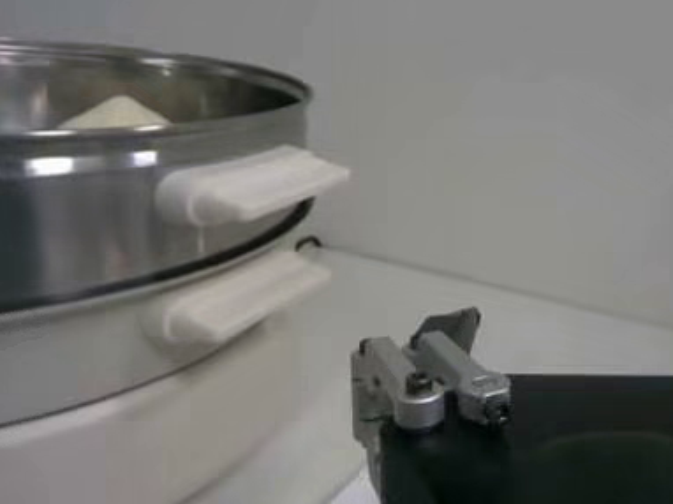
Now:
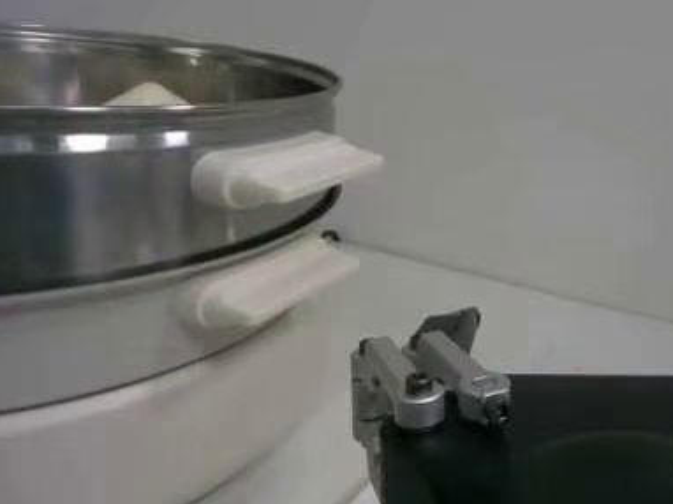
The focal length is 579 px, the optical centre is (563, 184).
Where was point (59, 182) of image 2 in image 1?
[24, 205]
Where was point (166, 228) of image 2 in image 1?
[133, 246]
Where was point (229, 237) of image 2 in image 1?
[199, 251]
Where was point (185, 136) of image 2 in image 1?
[153, 155]
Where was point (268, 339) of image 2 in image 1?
[243, 349]
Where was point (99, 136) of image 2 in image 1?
[64, 159]
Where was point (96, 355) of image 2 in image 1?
[65, 372]
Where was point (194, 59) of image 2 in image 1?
[165, 69]
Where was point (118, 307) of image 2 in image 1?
[87, 325]
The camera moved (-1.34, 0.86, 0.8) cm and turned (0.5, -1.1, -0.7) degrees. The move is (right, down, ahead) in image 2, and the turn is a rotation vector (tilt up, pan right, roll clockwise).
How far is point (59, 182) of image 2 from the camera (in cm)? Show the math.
Same point in image 1: (24, 205)
Lens distortion: small
With the camera's turn undone = (24, 205) rotated by (-0.5, 1.1, 0.7) degrees = (44, 203)
Shift in y = 203 - 182 = 21 px
Pixels from centre = 203 - 184 = 19 px
Depth = (focal length * move down - pixels from centre * move ahead) / shift = (579 * 0.86 - 19 * 0.8) / 21 = (497.94 - 15.2) / 21 = 482.74 / 21 = 23.0 cm
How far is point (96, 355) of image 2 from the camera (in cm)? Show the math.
Same point in image 1: (65, 372)
Lens distortion: small
With the camera's turn undone = (65, 372) rotated by (-0.5, 1.1, 0.7) degrees = (80, 369)
Shift in x = 80 - 96 = -16 px
Pixels from centre = 80 - 563 = -483 px
Depth = (focal length * move right - pixels from centre * move ahead) / shift = (579 * (-1.34) - (-483) * 0.8) / (-16) = (-775.86 - (-386.4)) / (-16) = -389.46 / (-16) = 24.3 cm
